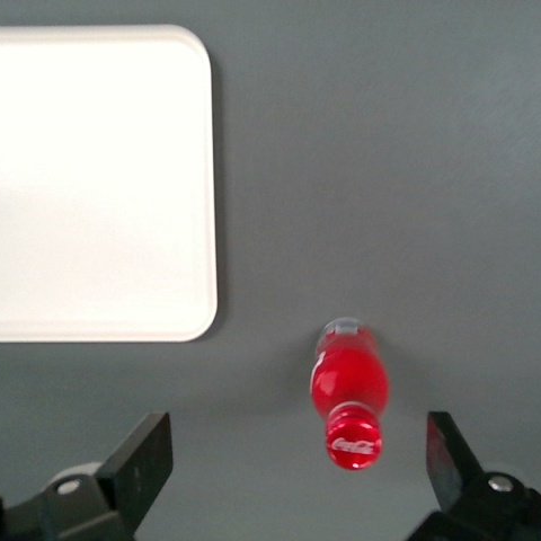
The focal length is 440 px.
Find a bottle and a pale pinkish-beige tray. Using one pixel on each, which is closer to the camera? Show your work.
Bottle: at (349, 378), depth ≈ 27.0 cm
Pale pinkish-beige tray: at (81, 182), depth ≈ 37.8 cm
Comparison: 27.0 < 37.8
Closer: bottle
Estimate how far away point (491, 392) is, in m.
0.40
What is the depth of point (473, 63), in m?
0.37
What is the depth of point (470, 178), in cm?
38.1
